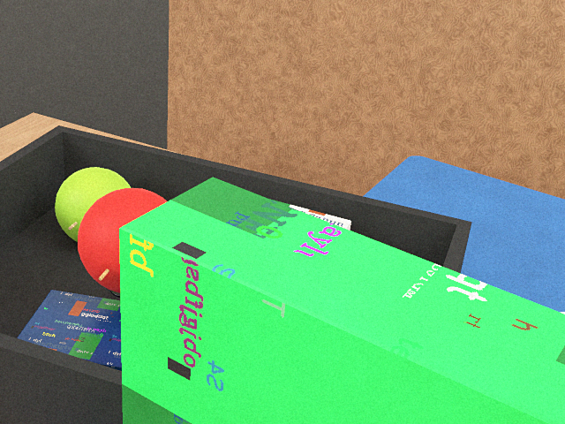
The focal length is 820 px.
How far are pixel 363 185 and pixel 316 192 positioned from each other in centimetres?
53.5

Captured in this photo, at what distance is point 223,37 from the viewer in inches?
48.44

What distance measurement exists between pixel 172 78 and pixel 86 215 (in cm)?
75.3

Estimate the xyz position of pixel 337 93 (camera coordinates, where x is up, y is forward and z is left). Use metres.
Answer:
(0.173, 1.192, -0.081)

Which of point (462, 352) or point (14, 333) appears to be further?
point (14, 333)

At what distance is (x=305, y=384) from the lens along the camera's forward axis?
250mm

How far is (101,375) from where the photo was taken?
48.3 centimetres

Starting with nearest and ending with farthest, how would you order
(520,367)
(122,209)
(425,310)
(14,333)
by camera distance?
(520,367) → (425,310) → (122,209) → (14,333)

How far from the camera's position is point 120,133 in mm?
2886

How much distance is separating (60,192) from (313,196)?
22.1cm

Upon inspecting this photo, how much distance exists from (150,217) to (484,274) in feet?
1.756

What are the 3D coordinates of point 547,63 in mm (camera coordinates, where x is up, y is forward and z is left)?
(192, 1051, -342)

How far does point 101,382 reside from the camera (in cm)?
48.2

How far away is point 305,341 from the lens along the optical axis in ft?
0.799

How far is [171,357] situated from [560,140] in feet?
2.999

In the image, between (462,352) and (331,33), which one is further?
(331,33)

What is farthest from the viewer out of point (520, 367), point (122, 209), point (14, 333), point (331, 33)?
point (331, 33)

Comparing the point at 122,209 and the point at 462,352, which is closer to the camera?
the point at 462,352

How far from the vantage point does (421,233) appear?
69.5 cm

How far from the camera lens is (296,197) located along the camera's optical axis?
72.1 cm

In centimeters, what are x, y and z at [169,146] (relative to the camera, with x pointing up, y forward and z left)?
(11.0, 135.9, 18.9)

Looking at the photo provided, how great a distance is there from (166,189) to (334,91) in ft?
1.611

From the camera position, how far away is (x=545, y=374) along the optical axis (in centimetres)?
22.2
